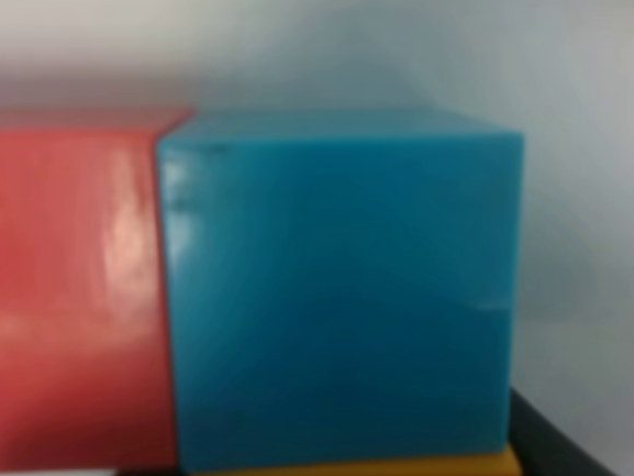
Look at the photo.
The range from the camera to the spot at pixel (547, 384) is 14 cm.
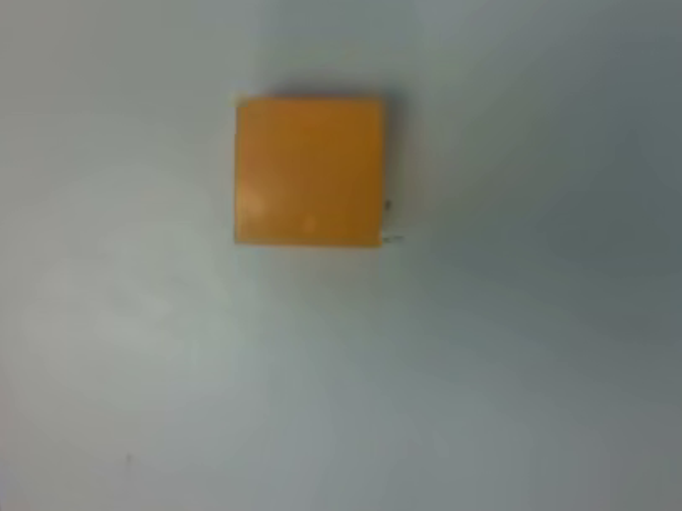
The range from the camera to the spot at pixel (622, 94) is 32 cm.
